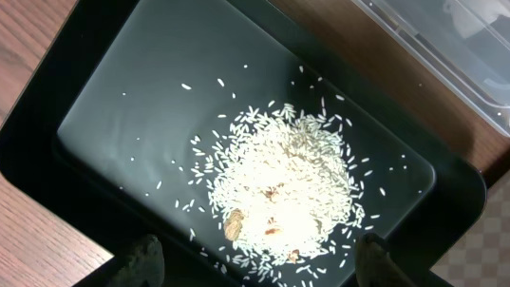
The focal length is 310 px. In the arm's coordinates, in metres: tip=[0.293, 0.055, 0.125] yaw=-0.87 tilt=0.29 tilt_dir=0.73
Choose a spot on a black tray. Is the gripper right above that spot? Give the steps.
Black tray: pixel (203, 28)
Where the gripper would land: (256, 158)
Offset right in the picture ≈ -0.036 m
Offset up in the picture ≈ 0.091 m
Picture right, in the arm's axes = (cos(yaw), sin(yaw)) = (cos(-0.87), sin(-0.87)) = (0.645, -0.764)
Picture up, in the arm's axes = (-sin(yaw), cos(yaw)) = (0.764, 0.645)
Move = offset right * picture right + offset up * picture up = -0.036 * (0.645, -0.764) + 0.091 * (0.764, 0.645) = (0.046, 0.086) m
Goal = tip + move = (0.293, 0.055) + (0.046, 0.086) = (0.339, 0.141) m
Length of the move = sqrt(0.046^2 + 0.086^2) = 0.098 m
Lined up (within 0.02 m)? 0.098 >= 0.02, so no
